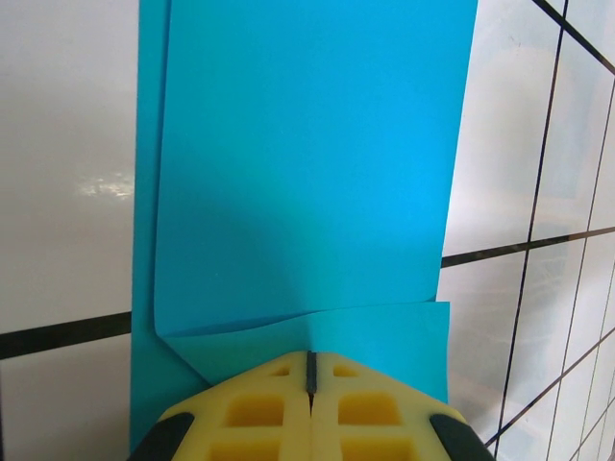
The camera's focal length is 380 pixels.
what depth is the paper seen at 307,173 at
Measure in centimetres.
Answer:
Approximately 8.6 centimetres.
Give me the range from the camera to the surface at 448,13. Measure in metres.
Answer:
0.111 metres from the camera.
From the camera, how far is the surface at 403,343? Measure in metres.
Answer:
The surface at 403,343 sits about 0.120 metres away.
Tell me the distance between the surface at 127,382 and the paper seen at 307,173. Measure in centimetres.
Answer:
approx 5.5 centimetres
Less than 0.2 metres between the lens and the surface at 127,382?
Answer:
Yes
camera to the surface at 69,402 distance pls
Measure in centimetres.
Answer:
Depth: 6.2 centimetres.
